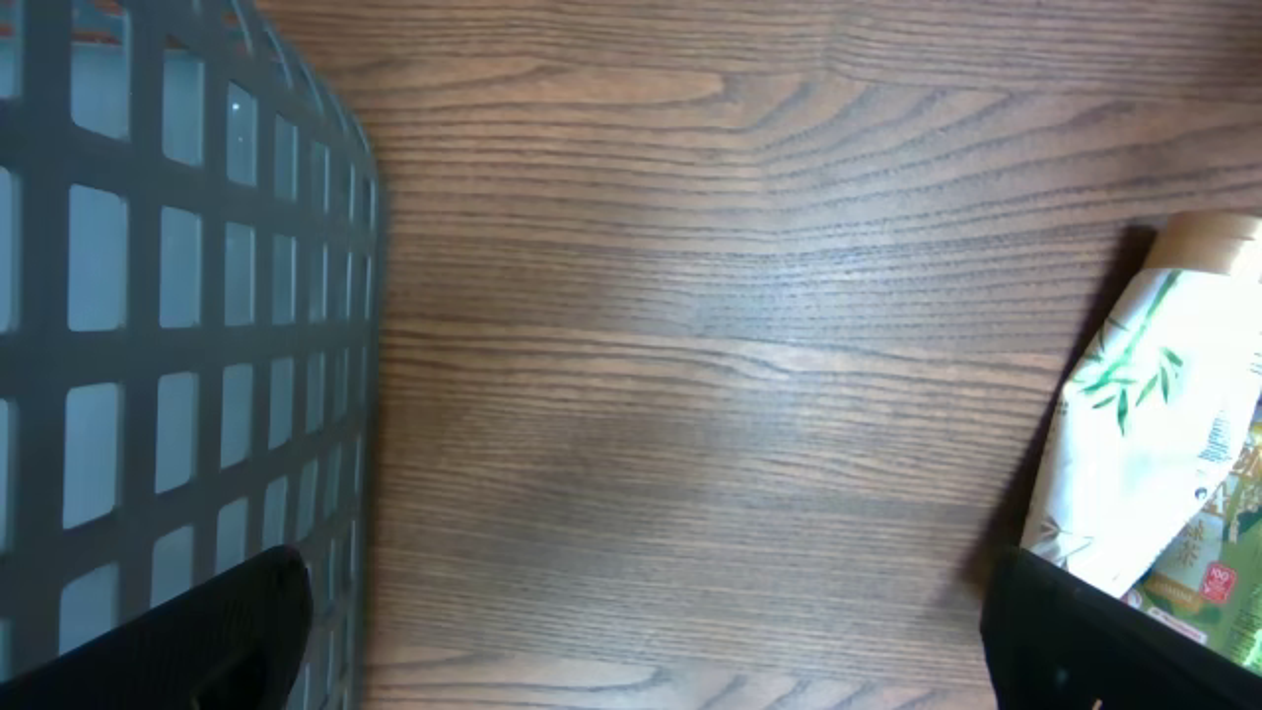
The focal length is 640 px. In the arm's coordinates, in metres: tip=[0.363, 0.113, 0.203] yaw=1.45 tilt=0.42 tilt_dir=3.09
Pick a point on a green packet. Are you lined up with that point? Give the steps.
Green packet: pixel (1197, 592)
Where the gripper would land: (646, 413)
Offset right in the image ~ 0.231 m
Offset up in the image ~ -0.069 m
Image right, in the arm's axes = (cos(yaw), sin(yaw)) = (cos(1.45), sin(1.45)) = (0.121, 0.993)
Image up, in the arm's axes = (-sin(yaw), cos(yaw)) = (-0.993, 0.121)
Move = offset right * image right + offset up * image up = 0.231 * (0.121, 0.993) + (-0.069) * (-0.993, 0.121) = (0.096, 0.221) m
Target = tip + move = (0.363, 0.113) + (0.096, 0.221) = (0.459, 0.334) m
Length of the move = sqrt(0.096**2 + 0.221**2) = 0.241 m
Lined up (within 0.02 m)? 0.241 >= 0.02, so no
